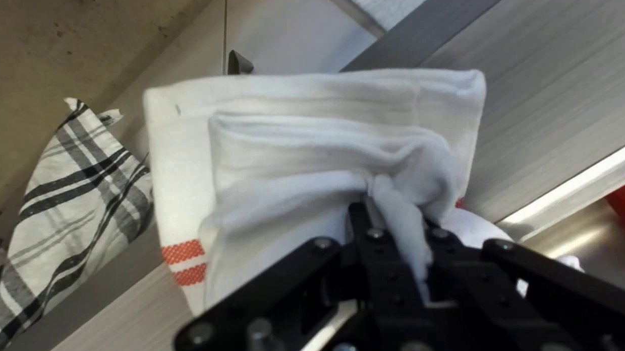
Input: Let me know the depth of point 125,314. (Unit: centimetres) Reply in plain English.
Output: 19.6 centimetres.
Input: Depth estimate for point 405,197, please. (Unit: centimetres) Reply in plain English.
Output: Point 405,197 sits about 14.9 centimetres away.
Input: Could you tell me how far apart point 474,87 and the white tea towel located at 295,140 really are? (Unit: centimetres) Reply in plain English.
Output: About 7.2 centimetres apart.
Input: What distance is point 474,87 from the camera at? (Unit: centimetres) Reply in plain English.
Output: Somewhere near 14.1 centimetres.
Input: What is the distance between the camera and the white tea towel located at 295,140? (Unit: centimetres) Reply in plain English.
Output: Somewhere near 14.9 centimetres.
Input: Could you estimate how far point 565,155 is from the camera? (Unit: centimetres) Reply in plain English.
Output: Around 18.3 centimetres.
Input: Camera-to-point 451,83 range? (Unit: centimetres) Reply in plain English.
Output: Roughly 14.1 centimetres.
Input: Give me the range from the camera to point 257,82. (Unit: centimetres) Reply in plain English.
Output: I'd estimate 14.8 centimetres.
